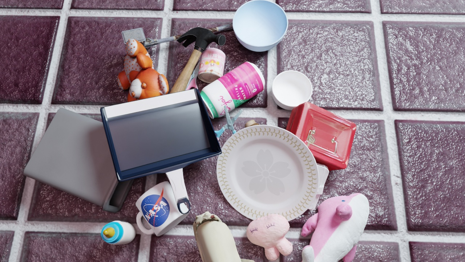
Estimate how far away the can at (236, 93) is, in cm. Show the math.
Opposite edges: (206, 106), (261, 72)
Physical span across the line of sight ≈ 16.9 cm
Span in pixels = √((261 − 206)² + (106 − 72)²) = 65 px
Focal length ≈ 330 px
Distance = focal length × physical span ÷ span in pixels = 330 × 16.9 ÷ 65 = 85.8 cm
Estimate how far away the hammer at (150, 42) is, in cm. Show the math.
Opposite edges: (121, 35), (231, 29)
Physical span across the line of sight ≈ 30.8 cm
Span in pixels = √((231 − 121)² + (35 − 29)²) = 110 px
Distance = focal length × physical span ÷ span in pixels = 330 × 30.8 ÷ 110 = 92.4 cm
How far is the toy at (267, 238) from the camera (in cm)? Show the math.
Opposite edges: (269, 214), (269, 260)
Physical span across the line of sight ≈ 10.7 cm
Span in pixels = 260 − 214 = 46 px
Distance = focal length × physical span ÷ span in pixels = 330 × 10.7 ÷ 46 = 76.8 cm
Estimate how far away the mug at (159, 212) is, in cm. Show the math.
Opposite edges: (137, 226), (174, 195)
Physical span across the line of sight ≈ 11.2 cm
Span in pixels = √((174 − 137)² + (226 − 195)²) = 48 px
Distance = focal length × physical span ÷ span in pixels = 330 × 11.2 ÷ 48 = 77.0 cm
